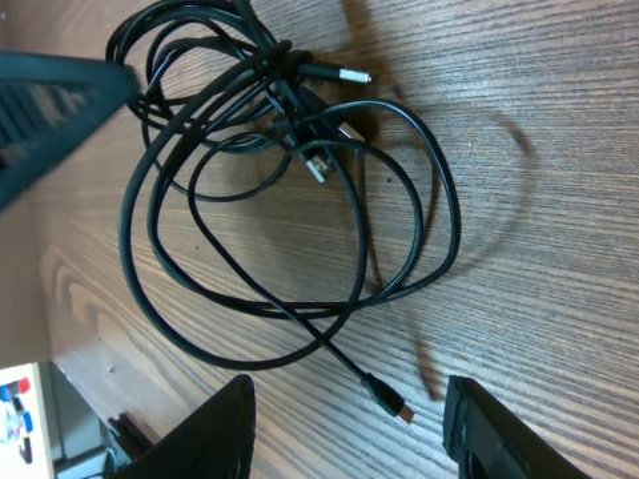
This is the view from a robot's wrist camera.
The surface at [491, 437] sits 67 millimetres from the camera.
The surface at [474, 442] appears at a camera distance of 76 millimetres.
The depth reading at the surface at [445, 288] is 177 millimetres.
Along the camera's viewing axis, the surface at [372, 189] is 200 millimetres out.
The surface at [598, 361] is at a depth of 135 millimetres.
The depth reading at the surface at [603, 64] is 123 millimetres.
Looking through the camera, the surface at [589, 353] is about 137 millimetres away.
